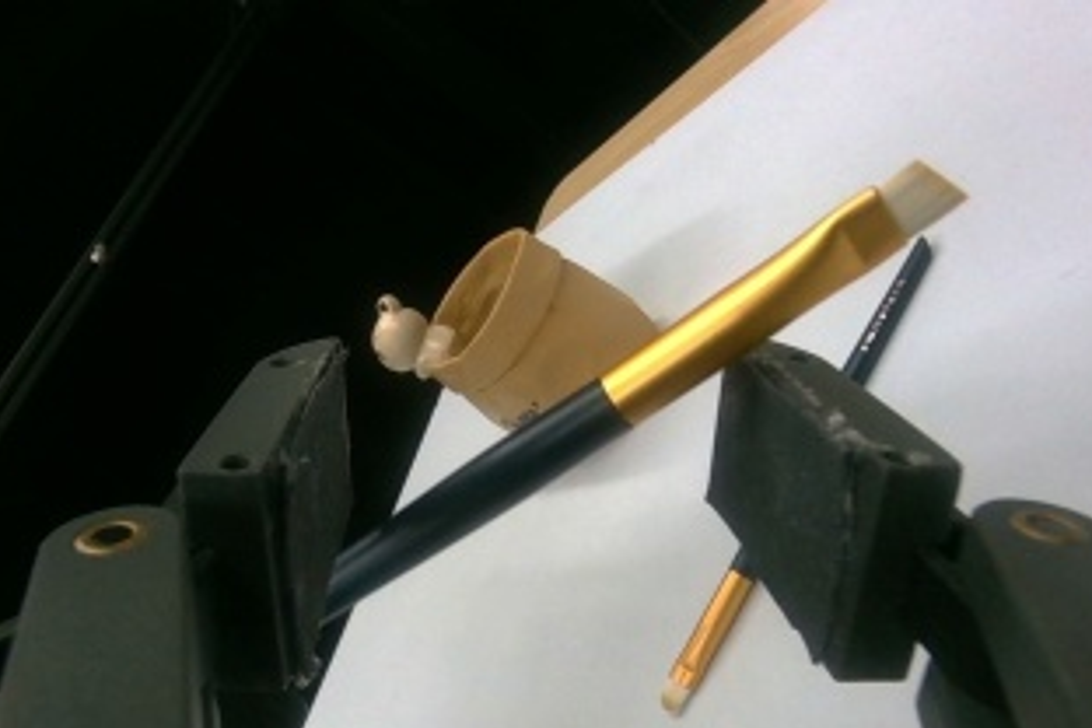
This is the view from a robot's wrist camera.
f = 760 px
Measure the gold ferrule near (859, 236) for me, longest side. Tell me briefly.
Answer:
Looks like 36 millimetres.
